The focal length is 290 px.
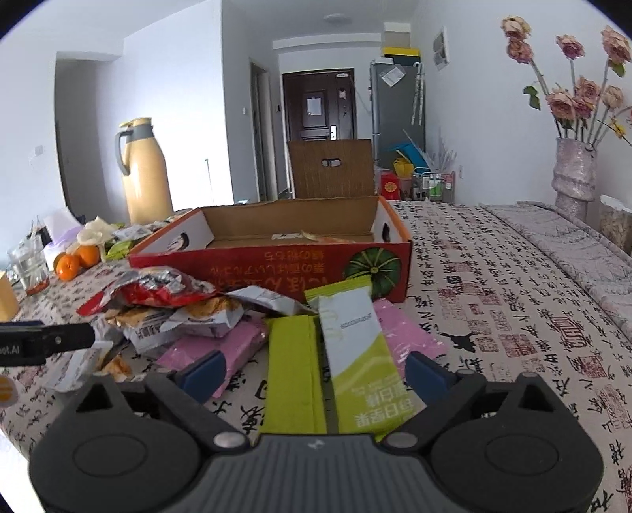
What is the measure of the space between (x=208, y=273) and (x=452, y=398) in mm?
287

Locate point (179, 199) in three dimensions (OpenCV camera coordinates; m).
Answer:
(-1.535, -0.959, 2.917)

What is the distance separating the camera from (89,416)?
0.051 m

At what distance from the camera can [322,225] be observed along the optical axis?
508 millimetres

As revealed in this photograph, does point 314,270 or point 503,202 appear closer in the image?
point 314,270

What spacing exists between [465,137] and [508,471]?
2078 millimetres

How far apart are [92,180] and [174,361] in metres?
4.213

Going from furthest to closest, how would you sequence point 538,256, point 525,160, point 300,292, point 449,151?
point 449,151 → point 525,160 → point 538,256 → point 300,292

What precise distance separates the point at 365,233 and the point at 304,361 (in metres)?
0.350

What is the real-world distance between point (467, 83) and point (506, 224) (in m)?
1.473

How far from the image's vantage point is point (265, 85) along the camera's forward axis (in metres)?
3.489

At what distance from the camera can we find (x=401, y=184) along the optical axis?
228.3cm

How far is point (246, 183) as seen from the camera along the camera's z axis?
320.4cm

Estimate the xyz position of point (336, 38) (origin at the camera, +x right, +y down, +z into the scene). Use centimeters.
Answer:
(28.9, -381.2, 333.5)

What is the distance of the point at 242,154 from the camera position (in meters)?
3.002

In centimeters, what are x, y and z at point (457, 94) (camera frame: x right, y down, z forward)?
(98.0, -134.0, 156.3)

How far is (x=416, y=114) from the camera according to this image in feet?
8.595

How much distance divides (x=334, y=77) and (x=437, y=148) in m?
2.842

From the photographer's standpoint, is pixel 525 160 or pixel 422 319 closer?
pixel 422 319

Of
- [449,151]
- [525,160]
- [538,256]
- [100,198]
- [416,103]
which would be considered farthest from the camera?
[100,198]

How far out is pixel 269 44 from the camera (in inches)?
132.07

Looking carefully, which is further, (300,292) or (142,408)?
(300,292)

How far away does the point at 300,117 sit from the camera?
14.304 ft
